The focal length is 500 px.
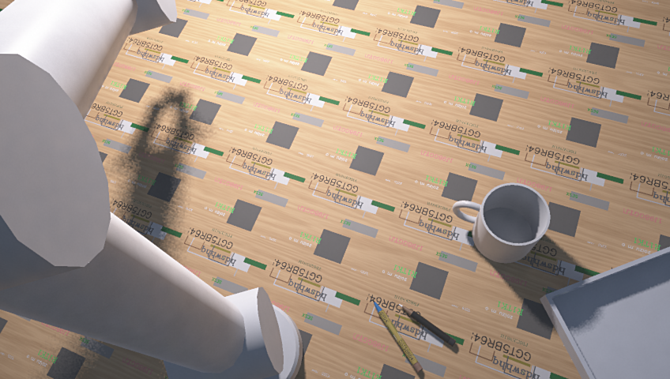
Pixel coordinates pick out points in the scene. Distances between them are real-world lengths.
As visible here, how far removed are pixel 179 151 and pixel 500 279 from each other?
1.885 feet

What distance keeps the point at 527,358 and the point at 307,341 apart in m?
0.307

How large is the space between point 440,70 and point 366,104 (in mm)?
145

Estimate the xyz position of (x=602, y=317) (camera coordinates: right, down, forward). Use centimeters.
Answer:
(37.0, 17.7, 69.3)

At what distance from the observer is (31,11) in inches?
13.38

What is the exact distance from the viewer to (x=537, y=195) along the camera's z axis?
681 millimetres

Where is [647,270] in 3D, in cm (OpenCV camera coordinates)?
(44.2, 11.5, 71.0)

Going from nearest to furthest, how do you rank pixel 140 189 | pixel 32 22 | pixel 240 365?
pixel 32 22 → pixel 240 365 → pixel 140 189

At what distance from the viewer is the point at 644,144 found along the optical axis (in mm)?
785

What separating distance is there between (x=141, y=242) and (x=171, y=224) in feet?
1.629

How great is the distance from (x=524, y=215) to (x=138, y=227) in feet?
2.032

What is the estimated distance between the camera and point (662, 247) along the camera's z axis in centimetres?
72.2

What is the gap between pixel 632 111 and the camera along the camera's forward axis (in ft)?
2.653

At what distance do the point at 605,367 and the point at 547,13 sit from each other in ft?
1.973

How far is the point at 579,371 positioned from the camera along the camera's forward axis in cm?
66.8

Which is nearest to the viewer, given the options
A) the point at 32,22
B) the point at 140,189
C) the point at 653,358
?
the point at 32,22

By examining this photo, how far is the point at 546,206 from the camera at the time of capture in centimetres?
67.2

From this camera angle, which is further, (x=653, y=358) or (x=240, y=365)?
(x=653, y=358)

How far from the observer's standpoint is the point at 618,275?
0.712 meters

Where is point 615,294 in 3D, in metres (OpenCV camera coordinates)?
(0.394, 0.147, 0.703)

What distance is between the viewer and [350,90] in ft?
2.923

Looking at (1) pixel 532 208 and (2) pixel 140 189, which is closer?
(1) pixel 532 208

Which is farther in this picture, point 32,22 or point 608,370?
point 608,370
